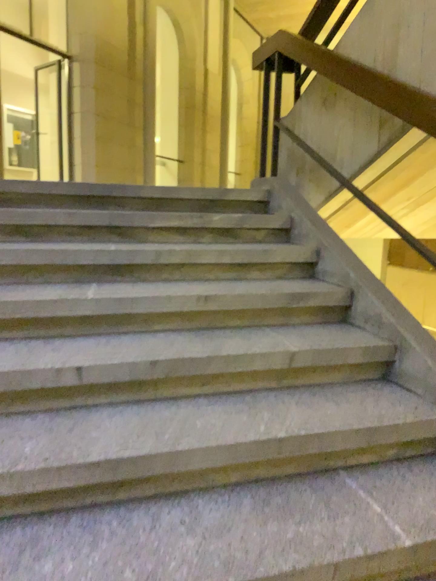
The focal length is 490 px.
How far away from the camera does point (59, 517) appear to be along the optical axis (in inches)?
48.4

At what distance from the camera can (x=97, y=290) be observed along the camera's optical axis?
1863 millimetres

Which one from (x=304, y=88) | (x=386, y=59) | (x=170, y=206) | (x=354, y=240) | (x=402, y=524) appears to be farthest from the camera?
(x=304, y=88)

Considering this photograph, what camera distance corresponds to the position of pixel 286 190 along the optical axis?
314cm

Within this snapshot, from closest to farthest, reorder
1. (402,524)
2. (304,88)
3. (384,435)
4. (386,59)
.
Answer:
(402,524), (384,435), (386,59), (304,88)

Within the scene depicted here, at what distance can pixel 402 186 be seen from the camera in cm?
264

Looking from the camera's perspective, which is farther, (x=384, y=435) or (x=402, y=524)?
(x=384, y=435)

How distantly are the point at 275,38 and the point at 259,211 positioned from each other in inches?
44.0

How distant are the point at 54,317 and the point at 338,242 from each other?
1.38 metres

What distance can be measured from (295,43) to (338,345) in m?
1.91

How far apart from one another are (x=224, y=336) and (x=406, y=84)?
4.38ft

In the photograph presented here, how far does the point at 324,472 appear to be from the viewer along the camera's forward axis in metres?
1.50

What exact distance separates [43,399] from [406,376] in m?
1.28

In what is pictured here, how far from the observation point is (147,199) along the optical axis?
290cm

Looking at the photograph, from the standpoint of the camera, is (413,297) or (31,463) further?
(413,297)

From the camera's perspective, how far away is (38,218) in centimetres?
235

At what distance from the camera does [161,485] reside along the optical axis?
1.37m

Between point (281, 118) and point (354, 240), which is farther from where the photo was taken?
point (281, 118)

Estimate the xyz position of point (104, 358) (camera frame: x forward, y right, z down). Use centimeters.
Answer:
(164, -38, 25)

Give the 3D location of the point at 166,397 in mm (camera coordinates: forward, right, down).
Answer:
(1622, -171, 377)

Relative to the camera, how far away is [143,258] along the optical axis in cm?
218

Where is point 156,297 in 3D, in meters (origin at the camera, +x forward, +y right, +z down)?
(1.90, -0.24, 0.05)

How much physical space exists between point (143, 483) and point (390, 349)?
107 centimetres
